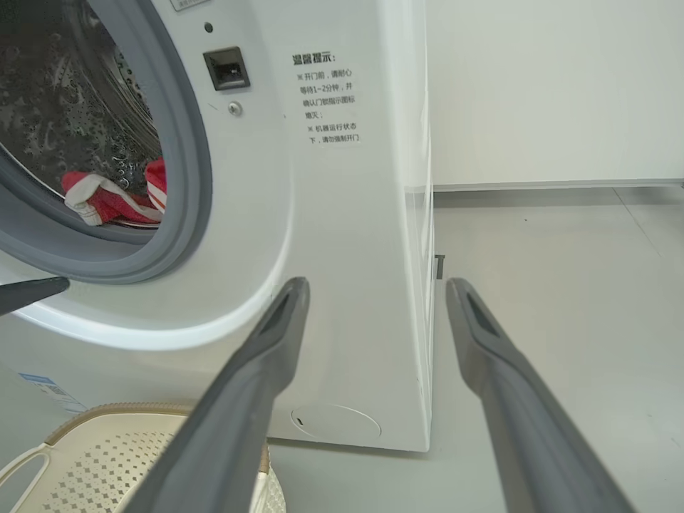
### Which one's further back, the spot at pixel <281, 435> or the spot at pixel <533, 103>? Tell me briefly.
The spot at pixel <533, 103>, it's more distant.

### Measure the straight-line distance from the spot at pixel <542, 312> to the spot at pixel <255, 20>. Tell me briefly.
Somewhere around 62.5 centimetres.

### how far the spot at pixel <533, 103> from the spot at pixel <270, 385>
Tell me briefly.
Somewhere around 82.3 centimetres.

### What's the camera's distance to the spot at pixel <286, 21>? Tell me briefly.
The camera is 17.4 centimetres from the spot at pixel <286, 21>.

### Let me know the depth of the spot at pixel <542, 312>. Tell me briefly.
60.6 centimetres from the camera.

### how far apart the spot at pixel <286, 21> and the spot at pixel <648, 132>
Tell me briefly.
I get 84.4 centimetres.

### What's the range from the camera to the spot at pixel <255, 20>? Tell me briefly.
Roughly 17.7 centimetres from the viewpoint.

